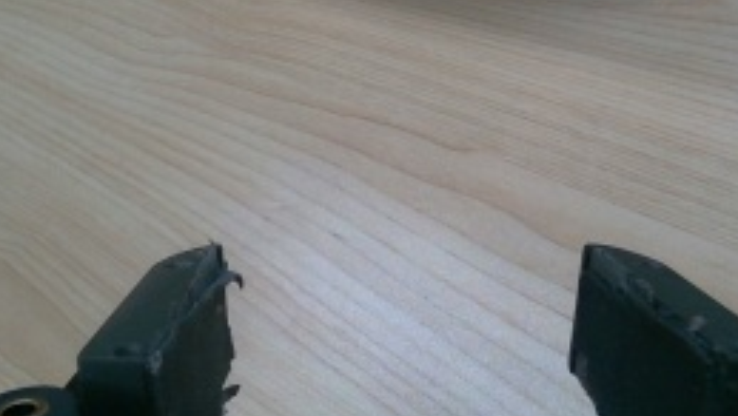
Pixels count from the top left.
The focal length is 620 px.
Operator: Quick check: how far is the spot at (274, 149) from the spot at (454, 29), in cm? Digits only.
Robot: 8.3
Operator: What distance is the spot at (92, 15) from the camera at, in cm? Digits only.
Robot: 31.4
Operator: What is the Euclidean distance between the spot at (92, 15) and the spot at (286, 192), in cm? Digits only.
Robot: 17.6
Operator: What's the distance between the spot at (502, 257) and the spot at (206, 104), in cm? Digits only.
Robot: 13.8
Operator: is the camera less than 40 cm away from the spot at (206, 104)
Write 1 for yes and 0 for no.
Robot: 1
